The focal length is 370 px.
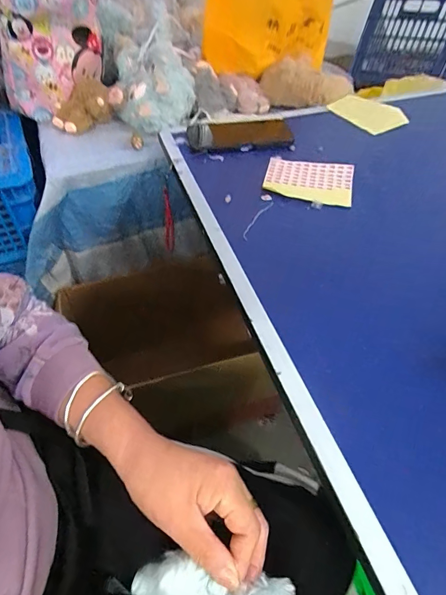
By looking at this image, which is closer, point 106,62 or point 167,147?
point 167,147

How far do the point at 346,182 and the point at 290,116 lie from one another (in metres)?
0.248

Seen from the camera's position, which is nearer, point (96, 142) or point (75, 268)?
point (96, 142)

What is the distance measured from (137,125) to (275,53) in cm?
28.5

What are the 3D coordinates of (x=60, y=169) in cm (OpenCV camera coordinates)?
(-27.3, -21.0, 60.7)

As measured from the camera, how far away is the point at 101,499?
34.0cm

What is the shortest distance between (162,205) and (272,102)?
0.303m

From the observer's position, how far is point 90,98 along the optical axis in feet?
2.181

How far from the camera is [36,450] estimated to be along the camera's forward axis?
0.341 meters

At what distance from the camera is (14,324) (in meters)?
0.339

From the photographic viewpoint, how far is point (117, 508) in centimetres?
34.0

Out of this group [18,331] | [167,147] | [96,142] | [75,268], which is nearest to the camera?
[18,331]

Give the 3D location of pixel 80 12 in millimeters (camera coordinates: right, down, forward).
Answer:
(-244, -474, 642)

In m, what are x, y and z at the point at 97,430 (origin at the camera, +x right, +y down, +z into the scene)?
(-0.109, 0.116, 0.298)

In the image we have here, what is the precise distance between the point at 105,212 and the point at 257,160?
285 millimetres

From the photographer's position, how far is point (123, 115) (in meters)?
0.698

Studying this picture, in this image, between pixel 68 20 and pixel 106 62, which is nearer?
pixel 68 20

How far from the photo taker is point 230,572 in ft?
0.797

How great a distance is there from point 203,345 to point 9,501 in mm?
670

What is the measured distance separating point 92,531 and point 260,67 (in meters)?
0.809

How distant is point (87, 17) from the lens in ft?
2.156

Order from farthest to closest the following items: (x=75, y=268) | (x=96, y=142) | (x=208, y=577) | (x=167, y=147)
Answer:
(x=75, y=268), (x=96, y=142), (x=167, y=147), (x=208, y=577)

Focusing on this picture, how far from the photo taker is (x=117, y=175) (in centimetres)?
62.6
